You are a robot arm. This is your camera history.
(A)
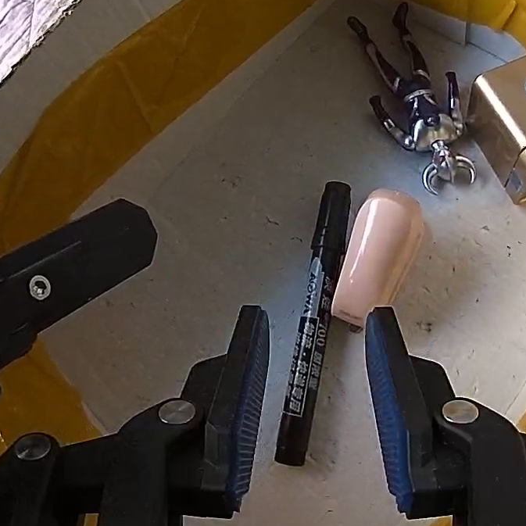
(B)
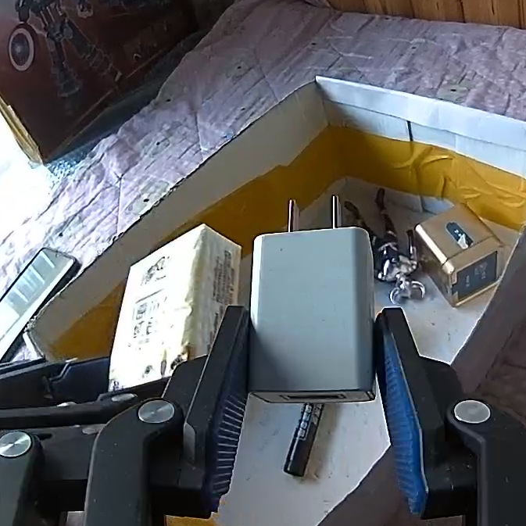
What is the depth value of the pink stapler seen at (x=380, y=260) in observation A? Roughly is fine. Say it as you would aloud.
One hundred ninety millimetres.

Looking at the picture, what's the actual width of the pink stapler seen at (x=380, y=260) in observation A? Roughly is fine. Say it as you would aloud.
Twenty-seven millimetres.

